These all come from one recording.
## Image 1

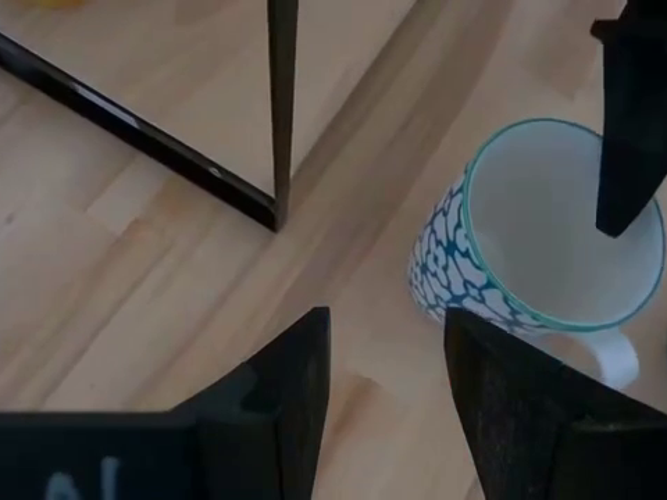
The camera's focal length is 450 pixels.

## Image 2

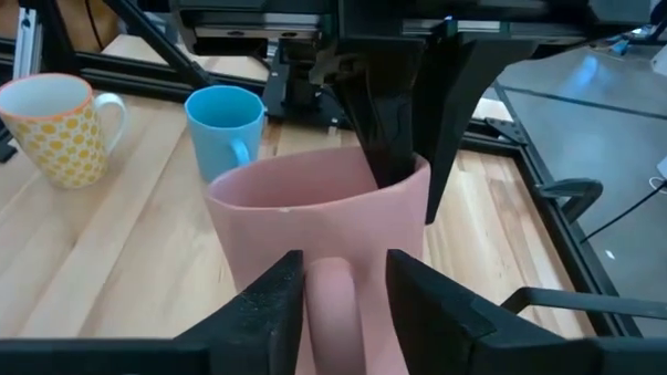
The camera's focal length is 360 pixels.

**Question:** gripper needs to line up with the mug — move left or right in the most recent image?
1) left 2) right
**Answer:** 1

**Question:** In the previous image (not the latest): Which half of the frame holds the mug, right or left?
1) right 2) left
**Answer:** 1

